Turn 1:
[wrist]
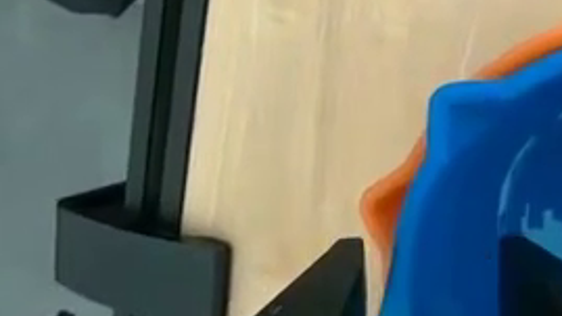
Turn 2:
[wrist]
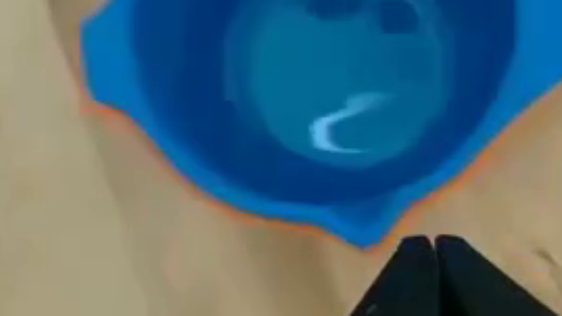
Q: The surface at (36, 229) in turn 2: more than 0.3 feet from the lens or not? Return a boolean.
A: true
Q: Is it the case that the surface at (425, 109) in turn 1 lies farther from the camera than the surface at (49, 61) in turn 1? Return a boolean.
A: false
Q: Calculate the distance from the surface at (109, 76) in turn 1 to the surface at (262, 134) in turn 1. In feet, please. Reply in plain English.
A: A string stretched from the surface at (109, 76) in turn 1 to the surface at (262, 134) in turn 1 would measure 3.8 feet.
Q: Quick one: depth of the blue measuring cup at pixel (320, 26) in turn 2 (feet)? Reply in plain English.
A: Seen from the camera, the blue measuring cup at pixel (320, 26) in turn 2 lies at a depth of 0.6 feet.
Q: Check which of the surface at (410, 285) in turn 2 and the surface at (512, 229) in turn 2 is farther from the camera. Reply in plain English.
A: Ranking the surface at (410, 285) in turn 2 and the surface at (512, 229) in turn 2 by depth, the farther comes out as the surface at (512, 229) in turn 2.
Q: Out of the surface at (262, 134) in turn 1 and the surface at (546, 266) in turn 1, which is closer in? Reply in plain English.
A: Weighing the surface at (262, 134) in turn 1 against the surface at (546, 266) in turn 1 for camera distance, the nearer is the surface at (546, 266) in turn 1.
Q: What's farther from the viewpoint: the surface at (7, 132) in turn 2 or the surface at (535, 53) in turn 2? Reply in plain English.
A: Between the surface at (7, 132) in turn 2 and the surface at (535, 53) in turn 2, the greater distance from the camera belongs to the surface at (7, 132) in turn 2.
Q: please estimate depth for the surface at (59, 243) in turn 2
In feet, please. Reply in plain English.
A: The surface at (59, 243) in turn 2 is at a depth of 0.6 feet.
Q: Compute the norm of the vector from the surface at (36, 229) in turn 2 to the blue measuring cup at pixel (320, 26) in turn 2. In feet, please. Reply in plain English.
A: The distance of the surface at (36, 229) in turn 2 from the blue measuring cup at pixel (320, 26) in turn 2 is about 0.3 feet.
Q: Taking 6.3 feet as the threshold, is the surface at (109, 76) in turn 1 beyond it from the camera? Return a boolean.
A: false
